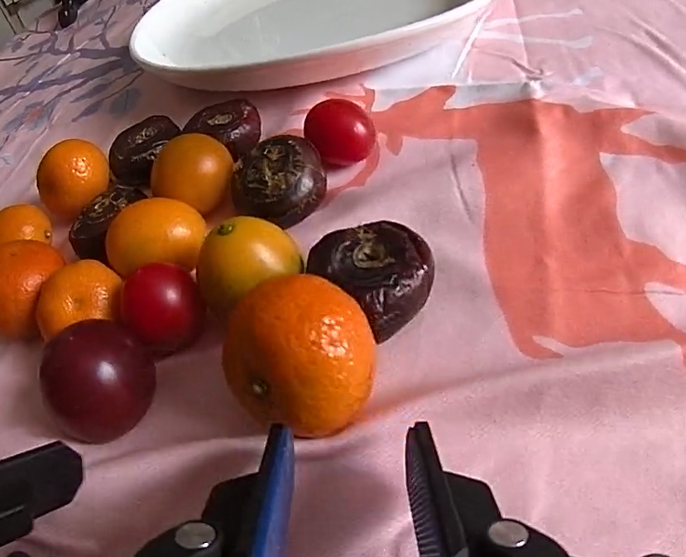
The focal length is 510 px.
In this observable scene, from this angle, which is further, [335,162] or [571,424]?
[335,162]

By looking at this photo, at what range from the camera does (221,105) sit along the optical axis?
24.3 cm

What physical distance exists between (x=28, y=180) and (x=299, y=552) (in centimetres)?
28.8

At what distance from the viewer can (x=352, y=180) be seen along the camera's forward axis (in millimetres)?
215

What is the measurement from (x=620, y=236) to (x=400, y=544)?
13.2cm

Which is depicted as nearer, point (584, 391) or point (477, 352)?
point (584, 391)

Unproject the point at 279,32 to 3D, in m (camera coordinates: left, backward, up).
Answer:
(0.043, -0.314, 0.166)

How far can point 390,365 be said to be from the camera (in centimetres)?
15.5

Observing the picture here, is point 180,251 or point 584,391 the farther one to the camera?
point 180,251

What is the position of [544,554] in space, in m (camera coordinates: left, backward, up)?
(-0.032, -0.068, -0.043)

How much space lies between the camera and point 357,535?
117 mm

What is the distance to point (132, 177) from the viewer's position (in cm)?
23.5

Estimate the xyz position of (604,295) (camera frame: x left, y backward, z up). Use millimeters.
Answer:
(-88, -155, -5)

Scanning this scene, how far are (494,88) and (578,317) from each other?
5.38 inches

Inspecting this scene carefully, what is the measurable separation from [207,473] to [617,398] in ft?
0.391

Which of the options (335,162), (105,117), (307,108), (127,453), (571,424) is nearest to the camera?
(571,424)

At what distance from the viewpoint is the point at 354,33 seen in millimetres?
292

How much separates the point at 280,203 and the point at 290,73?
8.4cm

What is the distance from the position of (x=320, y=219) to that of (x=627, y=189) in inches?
4.90

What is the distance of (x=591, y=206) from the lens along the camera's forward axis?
0.584 ft

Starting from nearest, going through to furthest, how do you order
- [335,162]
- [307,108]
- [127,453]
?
[127,453] → [335,162] → [307,108]

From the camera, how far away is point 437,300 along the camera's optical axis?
0.550 ft

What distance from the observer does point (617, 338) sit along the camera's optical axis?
0.476 ft
